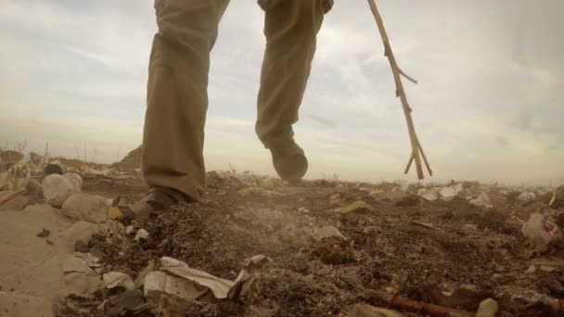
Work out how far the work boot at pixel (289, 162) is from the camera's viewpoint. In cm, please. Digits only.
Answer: 289.7
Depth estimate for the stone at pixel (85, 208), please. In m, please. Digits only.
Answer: 1.796
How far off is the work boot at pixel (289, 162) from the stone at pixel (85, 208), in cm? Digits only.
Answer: 124.6
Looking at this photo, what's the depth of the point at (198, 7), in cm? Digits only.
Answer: 202.6
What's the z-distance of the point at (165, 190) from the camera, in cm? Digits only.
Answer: 201.7
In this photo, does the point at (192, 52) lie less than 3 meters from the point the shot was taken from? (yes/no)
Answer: Yes.
